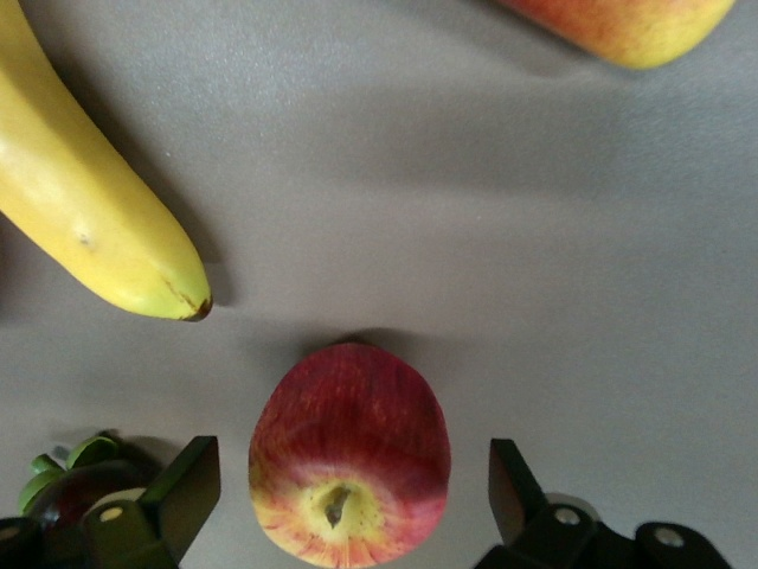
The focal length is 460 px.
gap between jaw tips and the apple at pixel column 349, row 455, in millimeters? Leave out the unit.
34
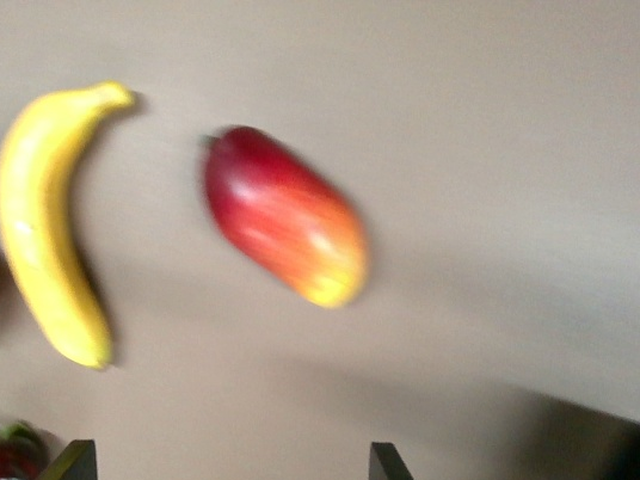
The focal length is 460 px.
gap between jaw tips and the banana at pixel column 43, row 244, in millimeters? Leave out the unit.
211
